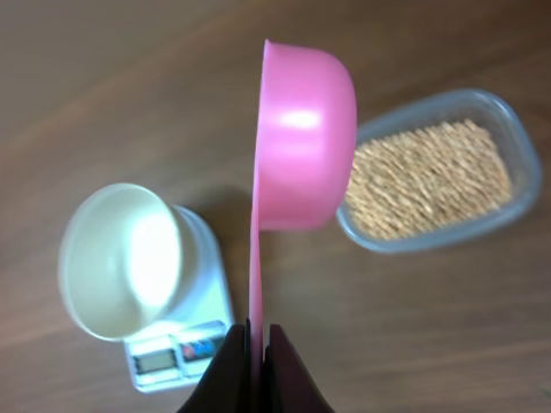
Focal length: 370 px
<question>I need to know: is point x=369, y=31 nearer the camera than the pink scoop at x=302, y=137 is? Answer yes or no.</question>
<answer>No</answer>
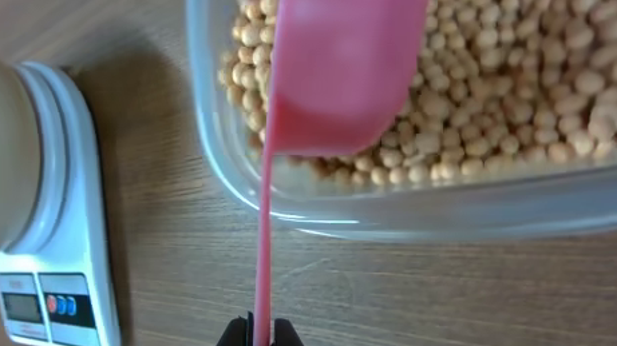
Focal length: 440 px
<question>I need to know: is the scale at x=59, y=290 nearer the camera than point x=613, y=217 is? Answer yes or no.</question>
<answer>No</answer>
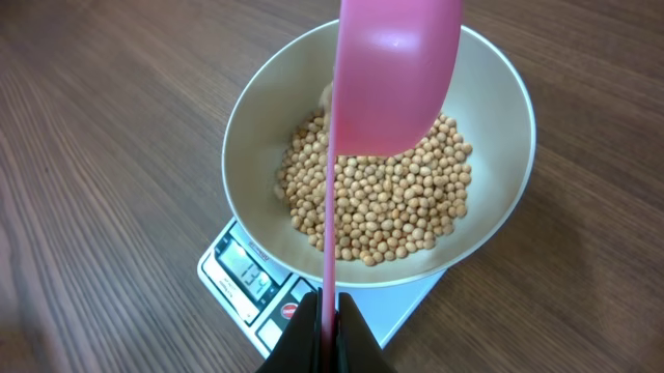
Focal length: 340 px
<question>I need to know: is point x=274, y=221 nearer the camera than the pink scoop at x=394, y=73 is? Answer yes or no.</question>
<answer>No</answer>
